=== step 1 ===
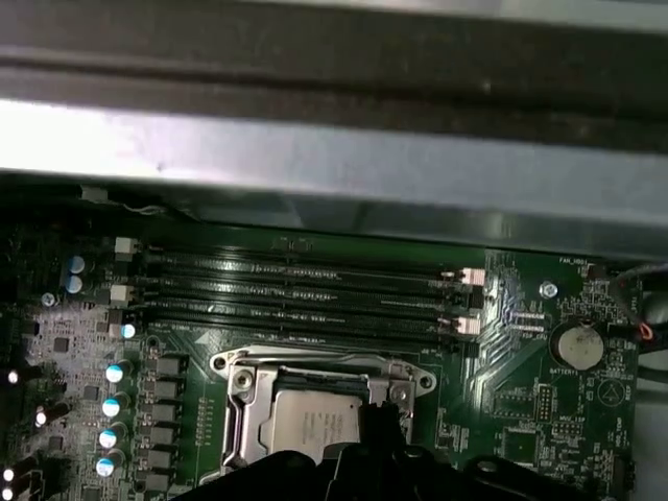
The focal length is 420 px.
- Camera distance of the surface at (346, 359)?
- Roughly 185 millimeters.
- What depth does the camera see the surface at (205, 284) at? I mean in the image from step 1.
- Maybe 188 millimeters.
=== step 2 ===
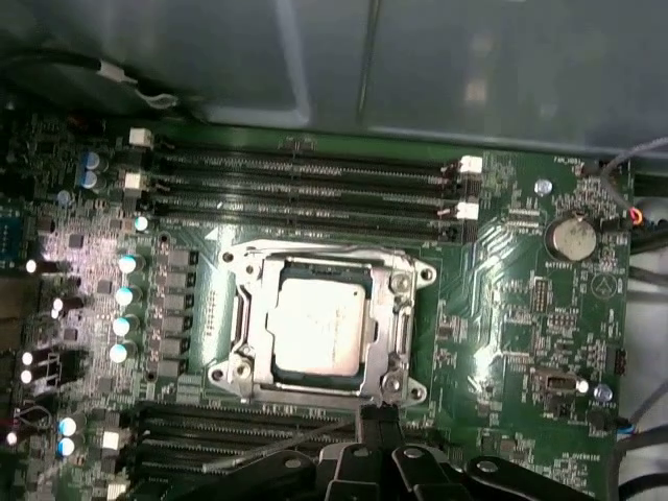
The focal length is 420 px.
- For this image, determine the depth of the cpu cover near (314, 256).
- 194 millimeters from the camera.
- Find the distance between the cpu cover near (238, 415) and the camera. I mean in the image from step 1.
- Maybe 183 millimeters.
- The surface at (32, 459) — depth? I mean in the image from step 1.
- It's 187 millimeters away.
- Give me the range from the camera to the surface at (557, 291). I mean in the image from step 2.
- Maybe 194 millimeters.
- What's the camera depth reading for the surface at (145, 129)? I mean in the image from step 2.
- Roughly 180 millimeters.
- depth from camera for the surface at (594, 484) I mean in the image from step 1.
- 184 millimeters from the camera.
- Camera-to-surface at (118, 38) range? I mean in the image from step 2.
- Roughly 137 millimeters.
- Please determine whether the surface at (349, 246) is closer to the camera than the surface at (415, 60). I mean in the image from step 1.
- no
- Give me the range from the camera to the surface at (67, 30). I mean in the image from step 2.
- 134 millimeters from the camera.
